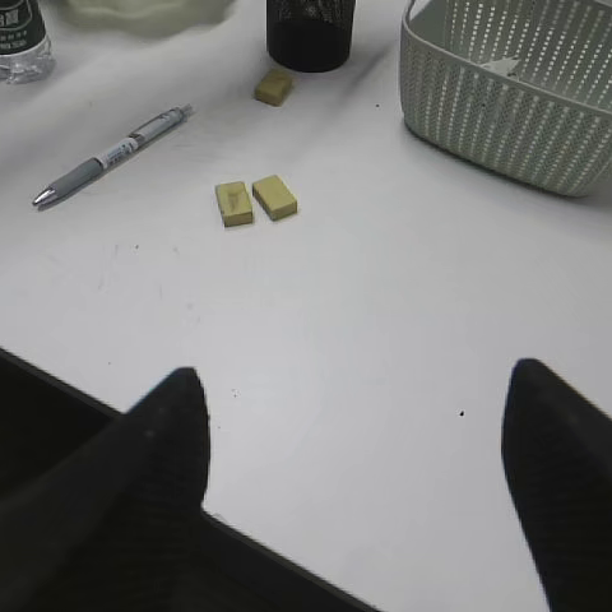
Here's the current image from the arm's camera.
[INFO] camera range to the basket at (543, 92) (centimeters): 43
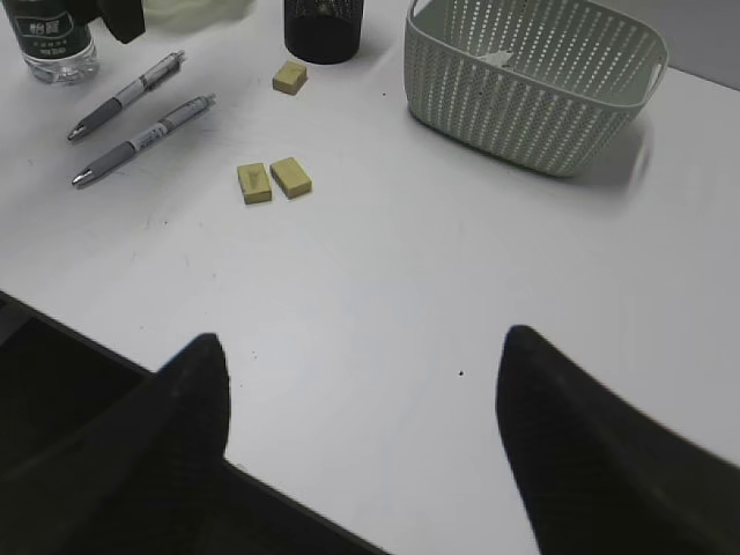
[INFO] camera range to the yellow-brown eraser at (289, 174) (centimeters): 46
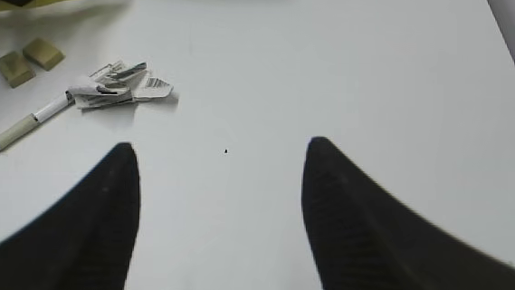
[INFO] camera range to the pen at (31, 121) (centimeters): 39
